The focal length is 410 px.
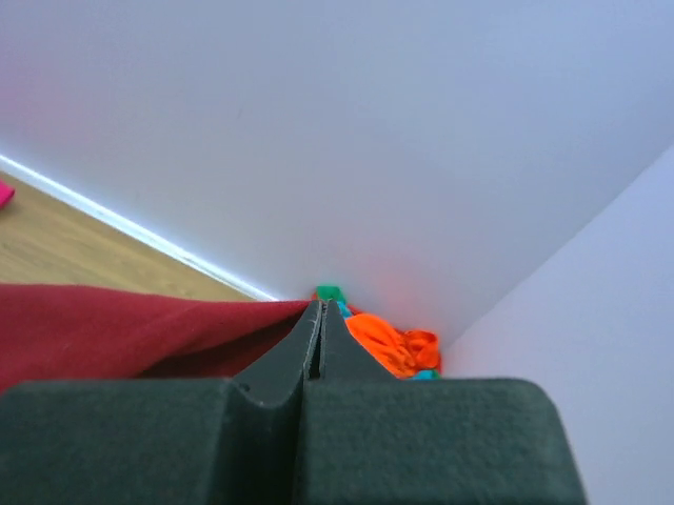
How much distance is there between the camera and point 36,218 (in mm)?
731

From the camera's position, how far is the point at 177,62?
0.604 metres

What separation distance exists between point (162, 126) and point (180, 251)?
0.252 m

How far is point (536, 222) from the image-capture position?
2.071 feet

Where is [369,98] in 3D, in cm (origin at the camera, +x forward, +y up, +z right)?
(57.6, 21.9, 4.1)

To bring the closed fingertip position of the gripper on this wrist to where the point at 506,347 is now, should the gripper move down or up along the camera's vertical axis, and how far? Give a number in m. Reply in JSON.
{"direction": "down", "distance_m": 0.129}

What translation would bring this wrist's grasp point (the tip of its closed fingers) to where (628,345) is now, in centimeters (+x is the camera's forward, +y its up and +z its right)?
(30.6, -8.2, 32.7)

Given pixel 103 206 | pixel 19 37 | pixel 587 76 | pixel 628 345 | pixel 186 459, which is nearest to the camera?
pixel 186 459

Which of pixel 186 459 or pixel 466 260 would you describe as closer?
pixel 186 459

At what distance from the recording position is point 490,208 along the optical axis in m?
0.636

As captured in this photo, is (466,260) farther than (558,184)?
Yes

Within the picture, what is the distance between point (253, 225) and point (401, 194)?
282 millimetres

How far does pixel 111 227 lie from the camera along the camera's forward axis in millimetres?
788

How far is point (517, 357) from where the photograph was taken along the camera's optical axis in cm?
62.3

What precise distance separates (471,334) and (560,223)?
0.262 metres

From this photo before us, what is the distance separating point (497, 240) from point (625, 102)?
0.821 feet

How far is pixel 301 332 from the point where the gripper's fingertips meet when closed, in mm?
38

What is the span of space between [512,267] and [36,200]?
0.860m

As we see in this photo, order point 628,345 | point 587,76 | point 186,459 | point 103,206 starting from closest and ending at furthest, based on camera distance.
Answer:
point 186,459, point 628,345, point 587,76, point 103,206

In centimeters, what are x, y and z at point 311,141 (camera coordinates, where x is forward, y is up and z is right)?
(63.5, 17.4, -4.4)

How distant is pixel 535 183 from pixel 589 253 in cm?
12.3

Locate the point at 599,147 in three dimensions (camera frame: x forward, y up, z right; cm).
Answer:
(54.6, 14.3, 34.7)

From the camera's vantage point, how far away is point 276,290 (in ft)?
2.790

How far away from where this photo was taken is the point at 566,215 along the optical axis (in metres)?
0.614

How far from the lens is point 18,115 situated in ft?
2.379

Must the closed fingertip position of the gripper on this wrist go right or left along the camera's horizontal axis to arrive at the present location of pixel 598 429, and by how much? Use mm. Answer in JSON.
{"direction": "right", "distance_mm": 286}
